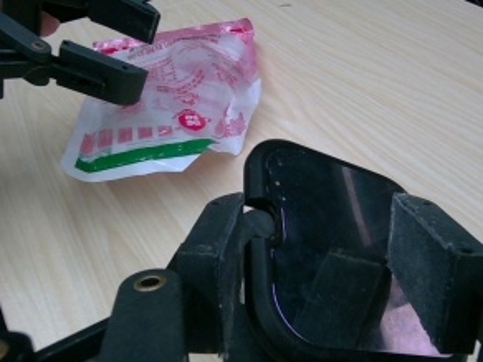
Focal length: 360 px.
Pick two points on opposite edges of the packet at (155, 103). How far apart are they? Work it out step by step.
Physical span ≈ 14.0 cm
Opposite edges: (80, 116), (260, 87)
Span in the image = √((260 − 80)² + (116 − 87)²) = 182 px
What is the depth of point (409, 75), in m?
0.365
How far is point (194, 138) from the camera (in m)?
0.236
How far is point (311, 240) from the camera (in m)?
0.119
